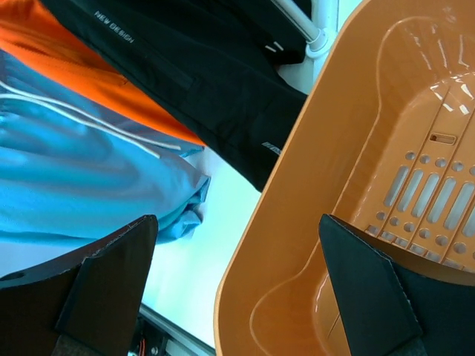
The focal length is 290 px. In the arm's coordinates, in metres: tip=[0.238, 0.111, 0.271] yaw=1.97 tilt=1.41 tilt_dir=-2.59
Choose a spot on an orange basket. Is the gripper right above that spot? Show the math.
Orange basket: at (378, 155)
Going straight down, the gripper lands at: (399, 275)
Offset right in the picture: about 0.015 m (measured parallel to the ground, though from here the point appears left of the landing spot)
Offset up in the picture: about 0.136 m
Picture right, in the arm's axes = (cos(yaw), sin(yaw)) = (cos(1.97), sin(1.97)) = (-0.389, 0.921)
Picture up, in the arm's axes = (-sin(yaw), cos(yaw)) = (-0.921, -0.389)
Move = offset right * picture right + offset up * picture up = 0.015 * (-0.389, 0.921) + 0.136 * (-0.921, -0.389) = (-0.131, -0.039) m
New position = tip + move = (0.238, 0.111) + (-0.131, -0.039) = (0.107, 0.072) m
Distance to move = sqrt((-0.131)^2 + (-0.039)^2) = 0.137 m
Lined up (within 0.02 m)? 0.137 >= 0.02, so no
